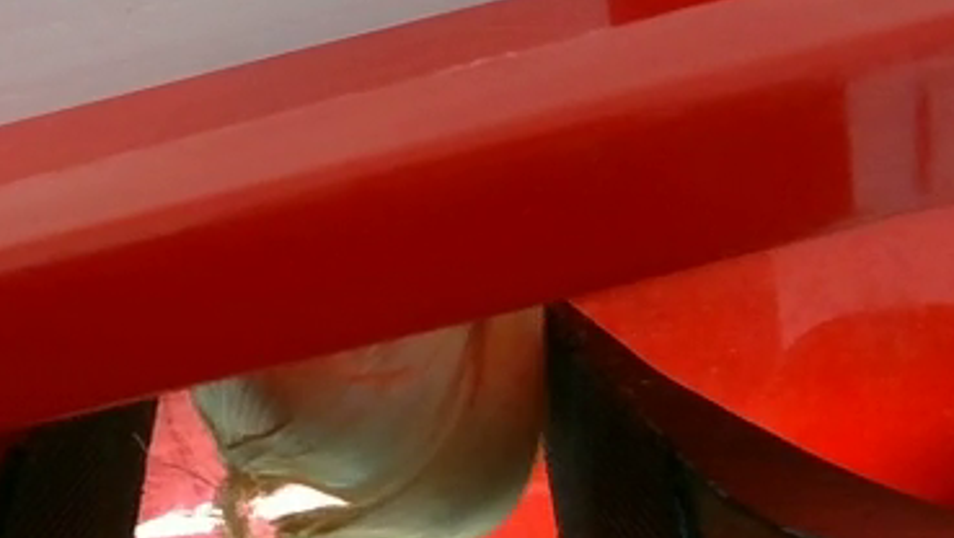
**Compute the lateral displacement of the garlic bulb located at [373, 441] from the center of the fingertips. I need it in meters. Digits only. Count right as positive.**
+0.004

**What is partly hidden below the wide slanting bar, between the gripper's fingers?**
a garlic bulb

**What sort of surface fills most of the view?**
shiny red surface

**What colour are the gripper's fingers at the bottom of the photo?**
black

